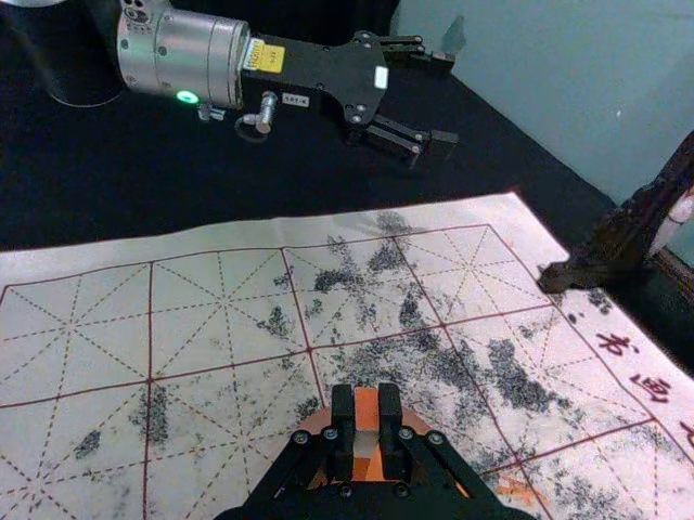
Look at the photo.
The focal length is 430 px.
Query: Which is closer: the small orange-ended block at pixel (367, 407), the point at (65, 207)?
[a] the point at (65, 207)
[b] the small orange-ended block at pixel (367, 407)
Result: b
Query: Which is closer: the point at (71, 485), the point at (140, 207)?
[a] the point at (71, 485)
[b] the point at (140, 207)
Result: a
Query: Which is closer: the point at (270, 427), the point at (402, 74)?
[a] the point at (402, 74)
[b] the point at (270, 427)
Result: b
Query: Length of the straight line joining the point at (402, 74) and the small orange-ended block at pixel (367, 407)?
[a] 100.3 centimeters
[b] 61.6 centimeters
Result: b
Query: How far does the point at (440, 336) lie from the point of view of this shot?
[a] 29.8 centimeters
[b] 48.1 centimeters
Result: a
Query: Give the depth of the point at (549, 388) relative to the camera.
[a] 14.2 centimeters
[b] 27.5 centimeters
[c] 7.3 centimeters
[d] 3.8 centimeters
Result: b
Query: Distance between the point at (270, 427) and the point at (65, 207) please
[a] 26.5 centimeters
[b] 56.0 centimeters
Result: a
